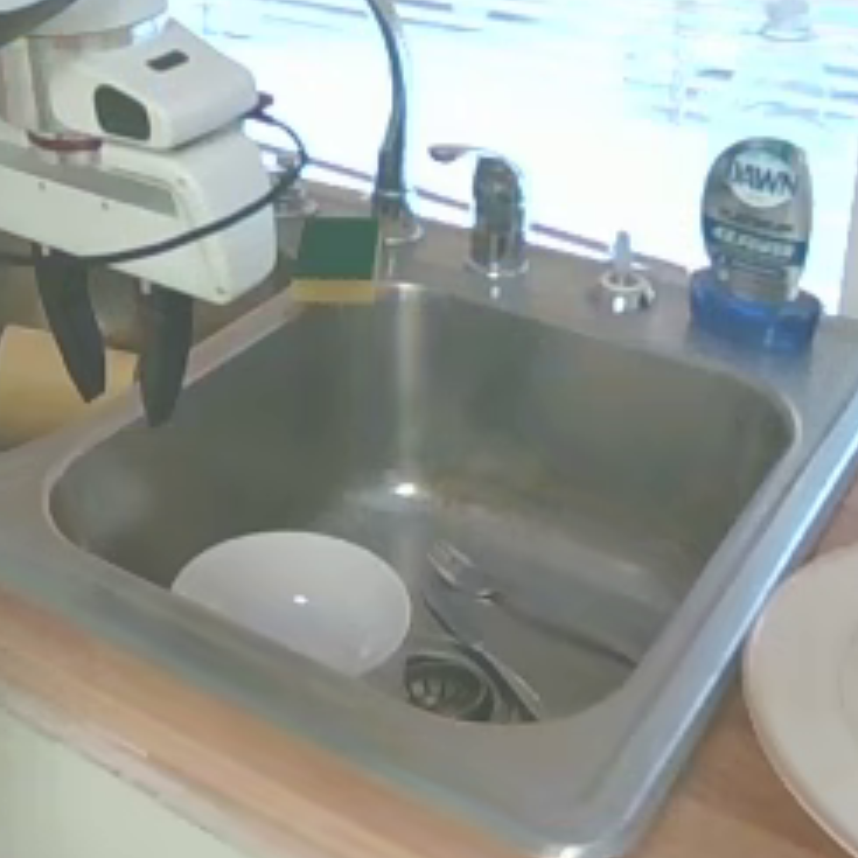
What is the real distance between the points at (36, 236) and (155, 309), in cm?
8.0
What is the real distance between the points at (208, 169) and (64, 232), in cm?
11.4
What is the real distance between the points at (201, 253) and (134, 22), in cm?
10.9
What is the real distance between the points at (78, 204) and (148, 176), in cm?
5.9
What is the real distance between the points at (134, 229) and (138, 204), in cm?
1.4
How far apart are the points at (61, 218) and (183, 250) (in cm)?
8.5
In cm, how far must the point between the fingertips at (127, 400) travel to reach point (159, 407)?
3.9
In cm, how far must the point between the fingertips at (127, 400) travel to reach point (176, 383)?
4.3
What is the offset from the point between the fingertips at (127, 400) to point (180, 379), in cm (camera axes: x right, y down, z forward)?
3.2, -1.4, -2.7
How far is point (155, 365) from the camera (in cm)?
70.1
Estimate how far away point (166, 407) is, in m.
0.721
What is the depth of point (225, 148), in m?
0.628
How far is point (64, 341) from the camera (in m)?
0.744
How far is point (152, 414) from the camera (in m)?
0.719
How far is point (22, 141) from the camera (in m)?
0.691
